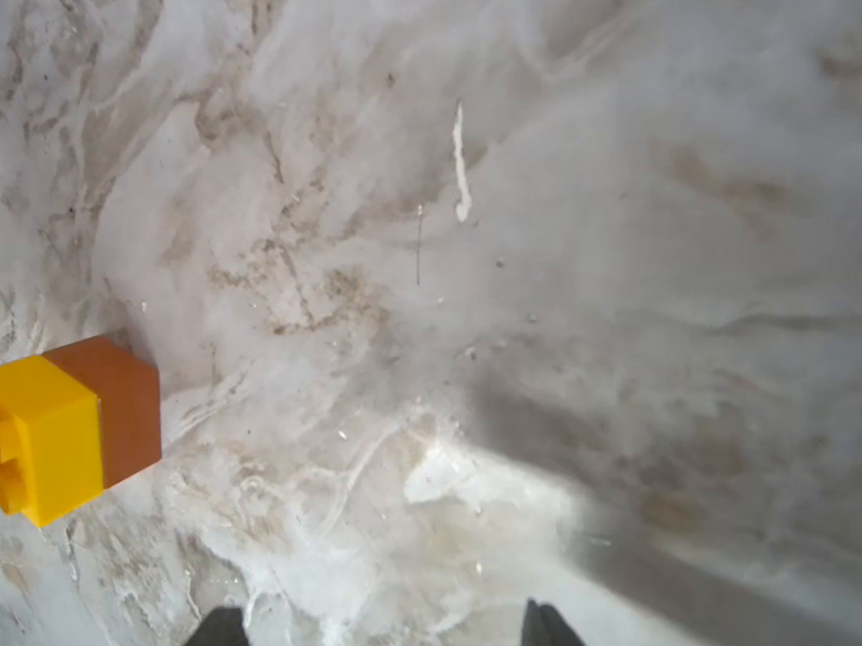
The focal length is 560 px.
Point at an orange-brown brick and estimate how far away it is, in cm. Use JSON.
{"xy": [116, 409], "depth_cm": 16.1}
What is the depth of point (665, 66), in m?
0.078
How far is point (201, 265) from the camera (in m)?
0.147
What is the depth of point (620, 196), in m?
0.086
